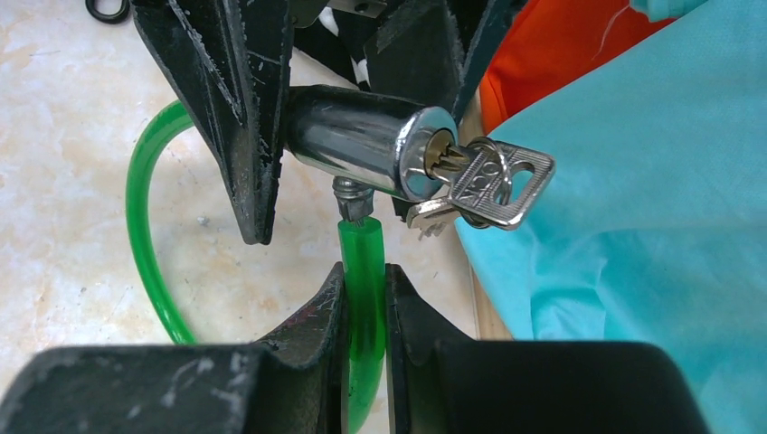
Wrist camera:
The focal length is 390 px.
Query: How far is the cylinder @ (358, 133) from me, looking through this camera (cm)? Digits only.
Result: 8.3
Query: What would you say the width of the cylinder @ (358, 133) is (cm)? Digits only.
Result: 2.0
